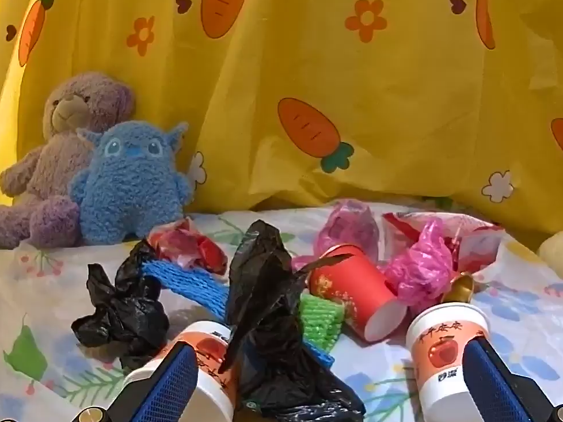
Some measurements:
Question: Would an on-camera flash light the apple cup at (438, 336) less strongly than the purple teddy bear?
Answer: no

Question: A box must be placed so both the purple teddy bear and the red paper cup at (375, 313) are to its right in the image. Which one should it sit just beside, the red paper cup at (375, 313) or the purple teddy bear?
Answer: the purple teddy bear

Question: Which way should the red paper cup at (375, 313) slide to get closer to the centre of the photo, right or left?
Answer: left

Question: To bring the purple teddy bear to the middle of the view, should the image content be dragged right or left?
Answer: right

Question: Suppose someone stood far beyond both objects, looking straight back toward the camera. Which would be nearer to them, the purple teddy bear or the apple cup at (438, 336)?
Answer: the purple teddy bear

